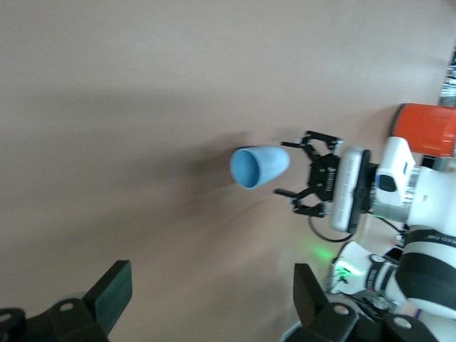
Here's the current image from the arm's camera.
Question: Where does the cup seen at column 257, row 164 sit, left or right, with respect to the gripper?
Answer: Right, as far as I can tell.

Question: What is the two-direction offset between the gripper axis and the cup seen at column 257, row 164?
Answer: The gripper should go 6.2 centimetres right and 4.7 centimetres up.

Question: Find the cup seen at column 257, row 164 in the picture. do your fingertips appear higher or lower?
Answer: In the picture, the fingertips appear lower than the cup seen at column 257, row 164.

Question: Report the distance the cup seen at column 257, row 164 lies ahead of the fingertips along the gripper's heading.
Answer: 37.3 centimetres more.

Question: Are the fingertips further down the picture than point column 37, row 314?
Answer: No.

